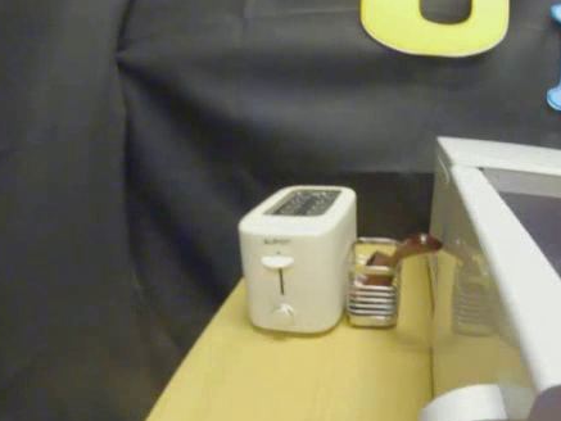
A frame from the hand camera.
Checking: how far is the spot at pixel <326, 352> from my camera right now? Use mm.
around 507 millimetres
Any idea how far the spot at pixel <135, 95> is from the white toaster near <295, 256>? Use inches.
around 23.7 inches
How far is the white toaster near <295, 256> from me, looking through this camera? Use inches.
around 20.0 inches
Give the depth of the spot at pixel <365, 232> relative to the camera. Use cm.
around 84.7 centimetres
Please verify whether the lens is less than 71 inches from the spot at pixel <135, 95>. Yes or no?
yes
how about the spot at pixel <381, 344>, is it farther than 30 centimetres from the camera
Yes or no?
yes
